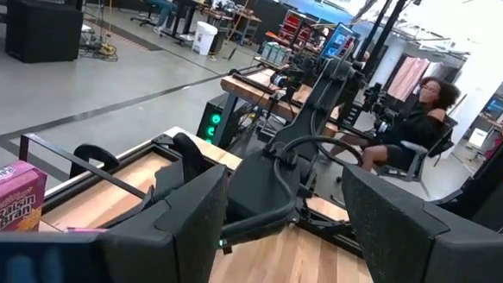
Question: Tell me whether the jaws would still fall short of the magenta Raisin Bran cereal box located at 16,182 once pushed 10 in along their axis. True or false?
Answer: False.

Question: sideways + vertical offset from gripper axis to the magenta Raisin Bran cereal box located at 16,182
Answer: 28.1 cm to the left and 10.2 cm down.

